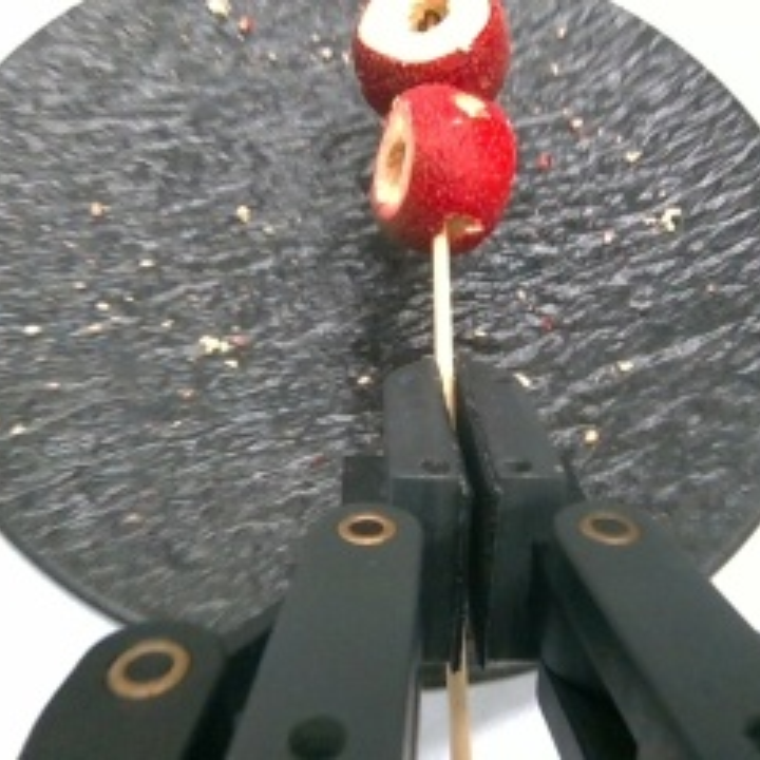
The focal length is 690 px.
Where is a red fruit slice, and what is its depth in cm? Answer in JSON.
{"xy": [444, 169], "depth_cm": 10.6}
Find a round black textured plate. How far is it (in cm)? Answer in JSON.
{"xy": [159, 340], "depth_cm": 15.2}
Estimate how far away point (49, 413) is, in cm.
13.6
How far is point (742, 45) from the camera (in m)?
0.235
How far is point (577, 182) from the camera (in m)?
0.184
